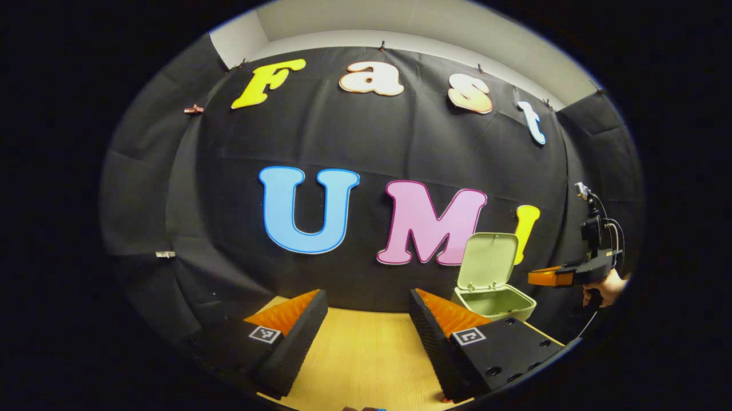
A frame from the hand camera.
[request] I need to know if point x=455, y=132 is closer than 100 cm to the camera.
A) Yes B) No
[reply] A)
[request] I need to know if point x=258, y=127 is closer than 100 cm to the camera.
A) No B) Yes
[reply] B)
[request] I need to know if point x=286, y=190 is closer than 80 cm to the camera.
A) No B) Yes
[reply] B)
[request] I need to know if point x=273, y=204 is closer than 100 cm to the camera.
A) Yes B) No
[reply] A)
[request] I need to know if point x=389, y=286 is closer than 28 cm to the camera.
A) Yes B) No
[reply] B)
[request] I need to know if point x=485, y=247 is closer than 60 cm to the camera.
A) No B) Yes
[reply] B)
